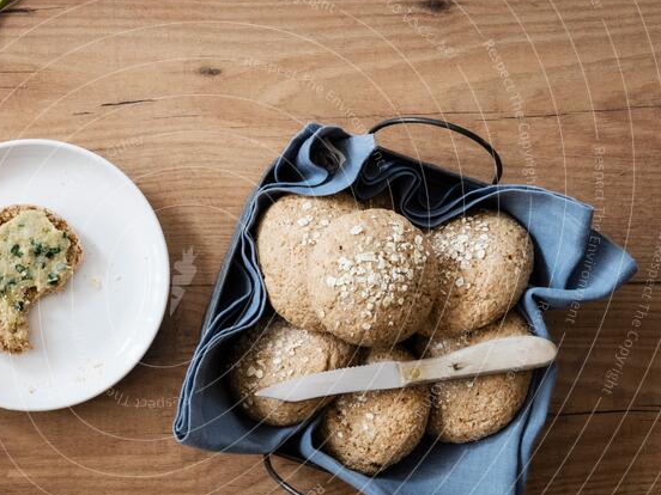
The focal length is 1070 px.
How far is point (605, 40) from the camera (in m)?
0.838
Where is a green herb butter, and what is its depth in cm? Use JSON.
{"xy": [14, 270], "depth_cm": 79.7}
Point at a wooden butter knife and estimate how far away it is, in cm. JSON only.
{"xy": [420, 370], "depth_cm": 72.7}
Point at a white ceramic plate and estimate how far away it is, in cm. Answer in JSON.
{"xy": [59, 319], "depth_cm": 81.6}
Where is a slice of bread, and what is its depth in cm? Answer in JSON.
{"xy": [31, 293], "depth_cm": 80.2}
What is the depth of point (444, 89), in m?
0.833
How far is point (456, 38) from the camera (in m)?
0.834
